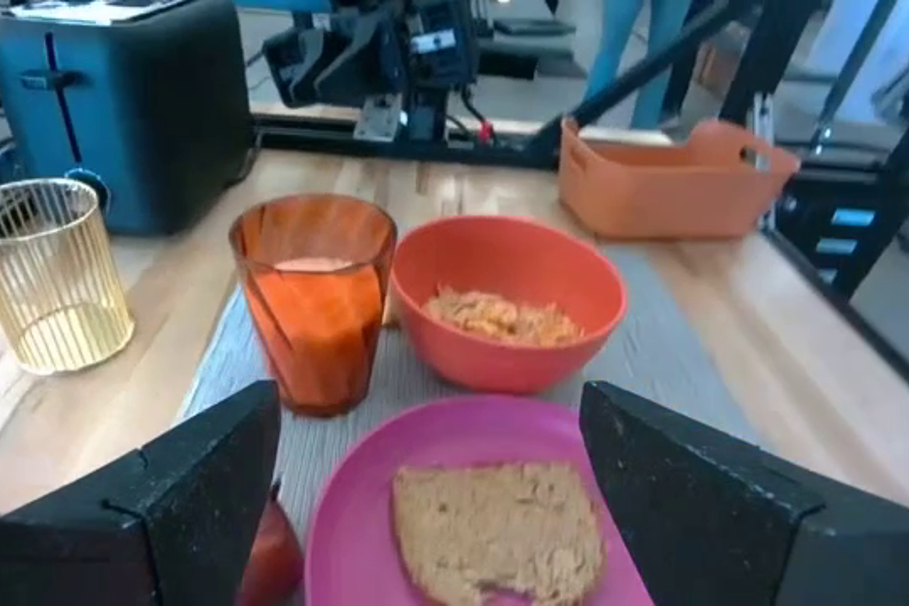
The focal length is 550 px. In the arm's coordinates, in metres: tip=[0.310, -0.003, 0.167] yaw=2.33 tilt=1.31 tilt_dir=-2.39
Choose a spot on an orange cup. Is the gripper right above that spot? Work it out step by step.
Orange cup: at (313, 241)
Going straight down, the gripper lands: below the picture
Offset right in the picture ≈ -0.051 m
Offset up in the picture ≈ 0.224 m
Picture right, in the arm's axes = (cos(yaw), sin(yaw)) = (cos(2.33), sin(2.33)) = (-0.688, 0.725)
Picture up, in the arm's axes = (-sin(yaw), cos(yaw)) = (-0.725, -0.688)
Move = offset right · picture right + offset up · picture up = -0.051 · (-0.688, 0.725) + 0.224 · (-0.725, -0.688) = (-0.127, -0.191) m
Target = tip + move = (0.310, -0.003) + (-0.127, -0.191) = (0.183, -0.194) m
Distance to move = √((-0.127)² + (-0.191)²) = 0.229 m
Lined up (within 0.02 m)? 0.229 ≥ 0.02, so no
